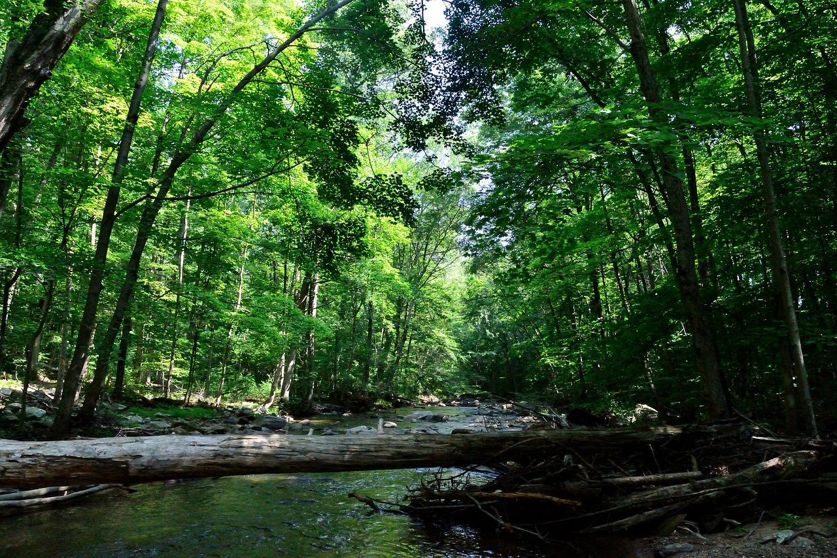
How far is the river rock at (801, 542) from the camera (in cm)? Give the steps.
Edges: (787, 542), (815, 543)
Physical size ≈ 22.5 cm
Size in the image = sqrt((815 - 787)^2 + (543 - 542)^2) = 28 px
Focal length ≈ 430 px
Depth = focal length * physical size / size in the image = 430 * 22.5 / 28 = 345.5 cm
